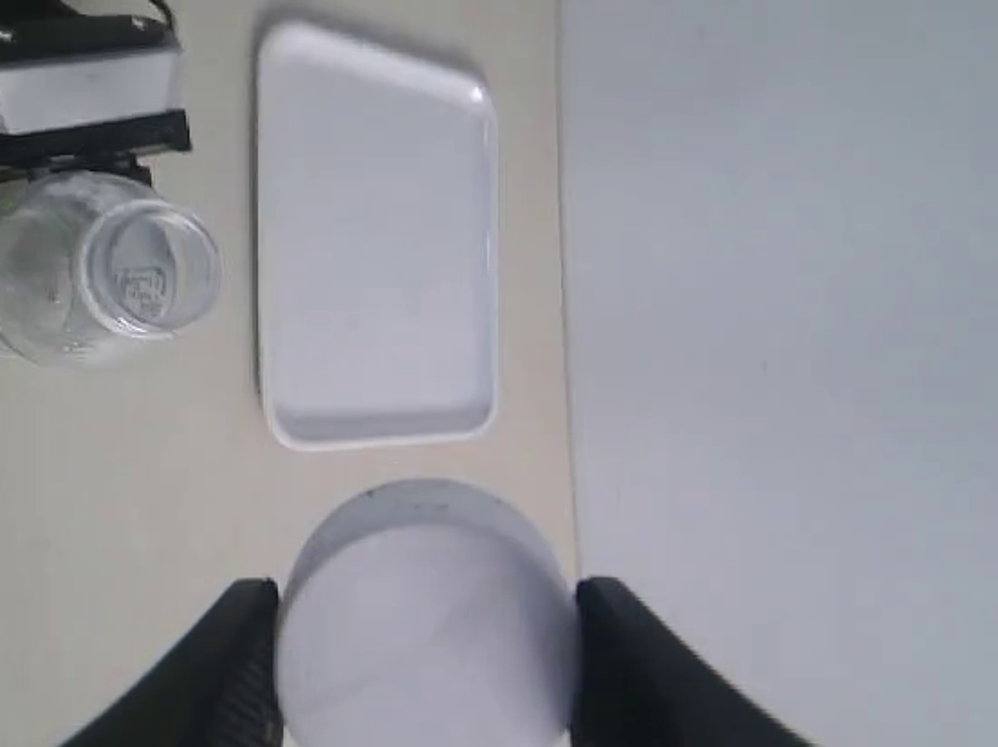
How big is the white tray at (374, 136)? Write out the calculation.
Real size ≈ 26.4 cm
Opposite edges: (377, 46), (377, 442)
Apparent size = 442 - 46 = 396 px
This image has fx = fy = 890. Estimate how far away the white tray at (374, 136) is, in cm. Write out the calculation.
Depth = focal length * real size / apparent size = 890 * 26.4 / 396 = 59.3 cm
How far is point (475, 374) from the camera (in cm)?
65.8
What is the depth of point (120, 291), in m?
0.298
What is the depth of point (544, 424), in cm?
71.0
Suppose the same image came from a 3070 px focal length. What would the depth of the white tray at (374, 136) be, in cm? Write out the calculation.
Depth = focal length * real size / apparent size = 3070 * 26.4 / 396 = 204.7 cm
